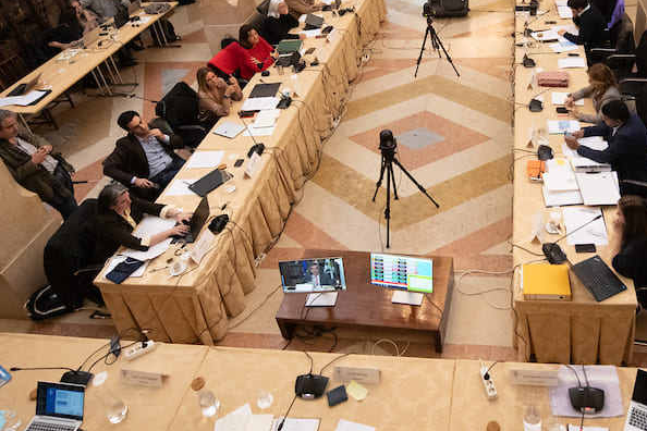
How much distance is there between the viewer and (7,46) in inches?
454

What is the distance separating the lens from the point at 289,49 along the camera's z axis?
8.54 metres

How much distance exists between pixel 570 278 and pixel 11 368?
4.10 metres

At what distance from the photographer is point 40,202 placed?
7.04 metres

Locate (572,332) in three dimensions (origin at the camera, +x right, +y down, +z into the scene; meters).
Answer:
(1.92, 0.91, 4.75)

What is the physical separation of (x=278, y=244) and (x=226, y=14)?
536cm

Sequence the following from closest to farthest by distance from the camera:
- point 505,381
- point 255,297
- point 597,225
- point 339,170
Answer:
1. point 505,381
2. point 597,225
3. point 255,297
4. point 339,170

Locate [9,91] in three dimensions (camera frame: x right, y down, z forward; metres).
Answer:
(-4.07, -1.70, 9.34)

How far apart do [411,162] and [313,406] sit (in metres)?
3.98

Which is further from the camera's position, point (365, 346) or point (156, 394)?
point (365, 346)

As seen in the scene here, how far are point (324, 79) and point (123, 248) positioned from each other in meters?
3.50

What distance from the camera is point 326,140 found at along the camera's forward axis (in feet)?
27.9

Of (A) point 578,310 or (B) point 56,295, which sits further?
(B) point 56,295

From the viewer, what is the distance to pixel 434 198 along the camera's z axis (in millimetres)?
7018

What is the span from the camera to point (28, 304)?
6.84 m

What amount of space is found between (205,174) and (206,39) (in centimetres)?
618

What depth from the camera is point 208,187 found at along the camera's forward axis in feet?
20.8

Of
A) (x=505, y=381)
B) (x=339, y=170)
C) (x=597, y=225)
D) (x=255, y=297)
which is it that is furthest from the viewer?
(x=339, y=170)

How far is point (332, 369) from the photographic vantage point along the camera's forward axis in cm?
451

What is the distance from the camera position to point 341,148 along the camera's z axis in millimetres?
8279

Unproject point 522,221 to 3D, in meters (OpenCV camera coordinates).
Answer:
(1.67, 0.06, 5.16)

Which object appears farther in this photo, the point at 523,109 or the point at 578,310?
the point at 523,109

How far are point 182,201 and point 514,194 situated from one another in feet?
10.0
